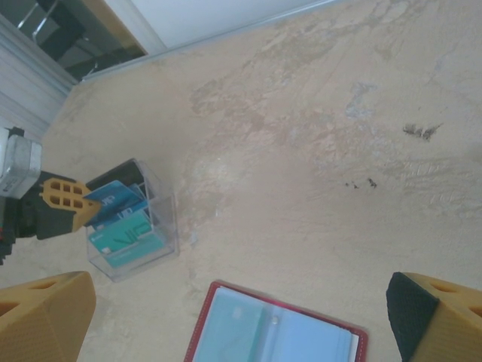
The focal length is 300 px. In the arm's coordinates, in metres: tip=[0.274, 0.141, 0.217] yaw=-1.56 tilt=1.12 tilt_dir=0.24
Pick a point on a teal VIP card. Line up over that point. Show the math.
Teal VIP card: at (128, 239)
Where the gripper would land: (346, 343)
Gap right in the image ≈ -0.239 m
Gap up in the image ≈ 0.122 m
Image right, in the arm's axes = (cos(yaw), sin(yaw)) = (cos(-1.56), sin(-1.56)) = (0.011, -1.000)
Image up, in the arm's axes = (-sin(yaw), cos(yaw)) = (1.000, 0.011)
Move = gap right * image right + gap up * image up = -0.239 * (0.011, -1.000) + 0.122 * (1.000, 0.011) = (0.119, 0.240) m
Goal = tip + move = (0.274, 0.141) + (0.119, 0.240) = (0.393, 0.381) m
Distance to move = sqrt(0.119^2 + 0.240^2) = 0.268 m
Lined up to begin with (within 0.02 m)? 0.268 >= 0.02, so no
